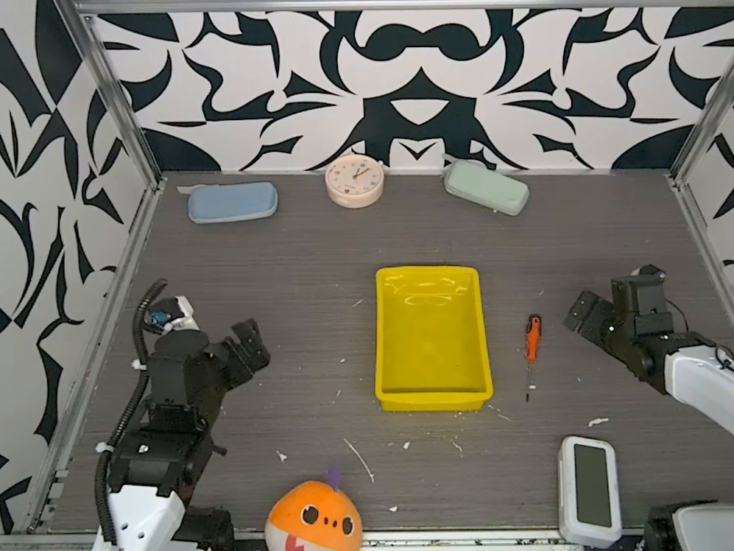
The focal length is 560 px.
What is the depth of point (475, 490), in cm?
82.8
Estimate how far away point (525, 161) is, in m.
1.270
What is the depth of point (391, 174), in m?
1.272
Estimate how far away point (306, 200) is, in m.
1.190
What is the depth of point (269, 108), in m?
1.157
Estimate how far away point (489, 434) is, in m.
0.878
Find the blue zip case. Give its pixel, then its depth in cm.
(232, 200), 115.1 cm
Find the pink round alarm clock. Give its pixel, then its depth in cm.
(353, 181), 118.9 cm
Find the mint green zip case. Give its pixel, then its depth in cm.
(495, 189), 118.3 cm
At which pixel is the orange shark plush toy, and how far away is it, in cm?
(312, 530), 70.6 cm
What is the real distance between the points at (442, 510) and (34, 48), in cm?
94.8
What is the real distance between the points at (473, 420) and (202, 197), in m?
0.694
